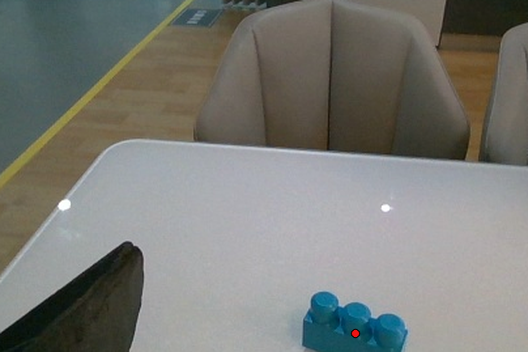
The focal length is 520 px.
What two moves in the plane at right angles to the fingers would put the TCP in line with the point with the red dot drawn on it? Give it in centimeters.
Right by 3.6 cm, down by 30.0 cm.
